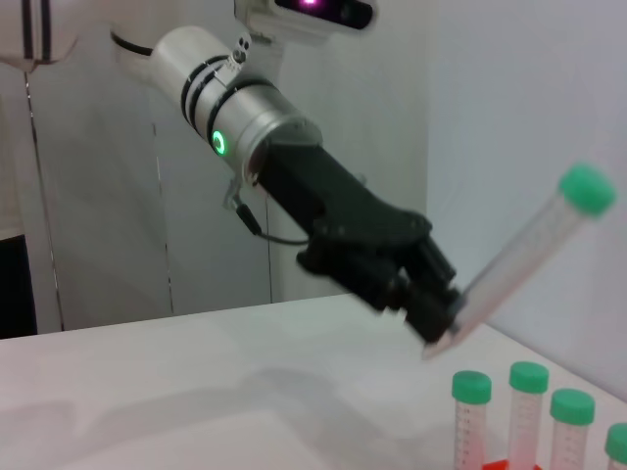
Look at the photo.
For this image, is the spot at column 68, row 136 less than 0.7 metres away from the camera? no
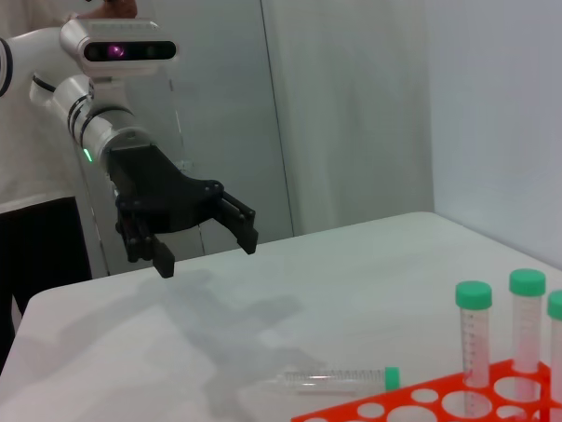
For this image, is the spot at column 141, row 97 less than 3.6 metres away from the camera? yes
